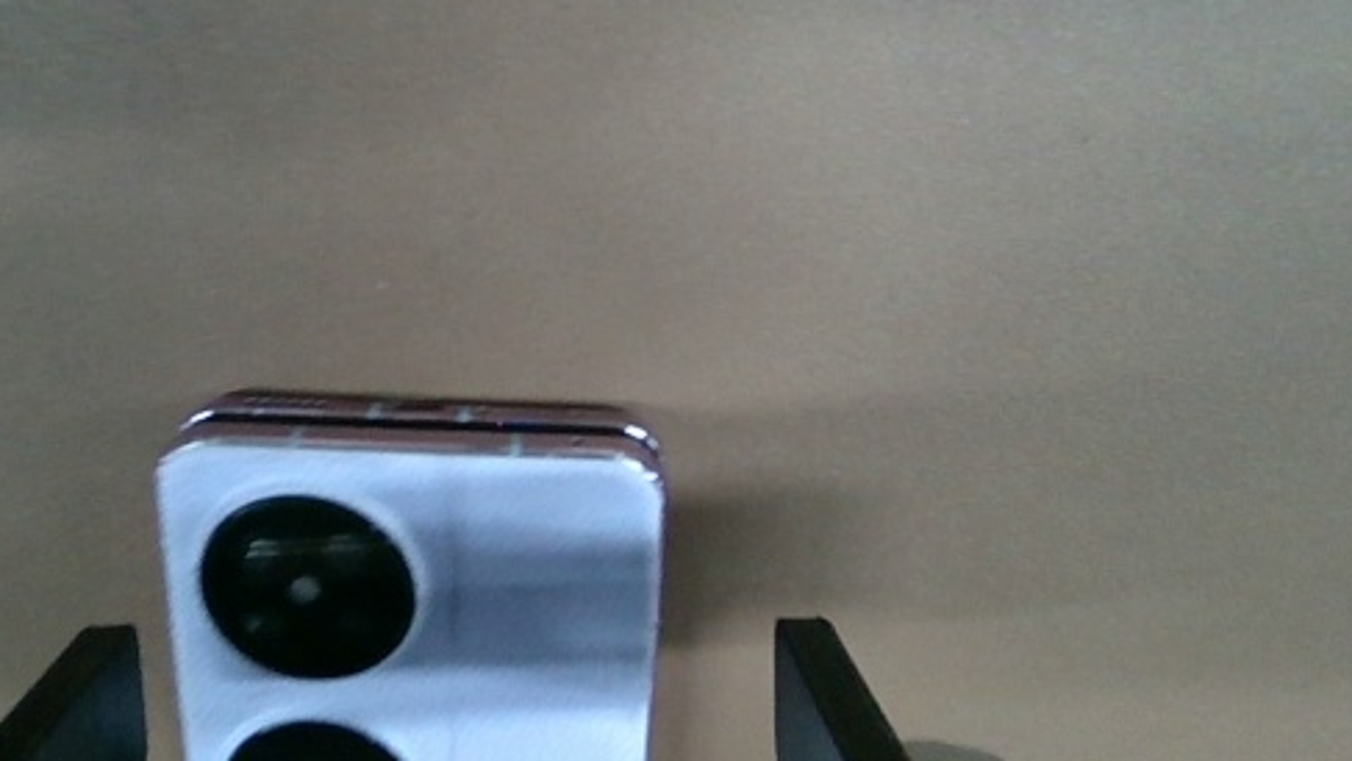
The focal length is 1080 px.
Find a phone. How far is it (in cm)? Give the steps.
Pixel: (417, 584)
Opposite edges: (174, 636), (654, 657)
Span in the image = √((654 − 174)² + (657 − 636)²) = 480 px
Physical span ≈ 7.2 cm
Depth = focal length × physical span ÷ span in the image = 1080 × 7.2 ÷ 480 = 16.2 cm
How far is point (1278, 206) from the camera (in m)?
0.151
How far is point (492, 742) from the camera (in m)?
0.167
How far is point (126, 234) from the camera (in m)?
0.160
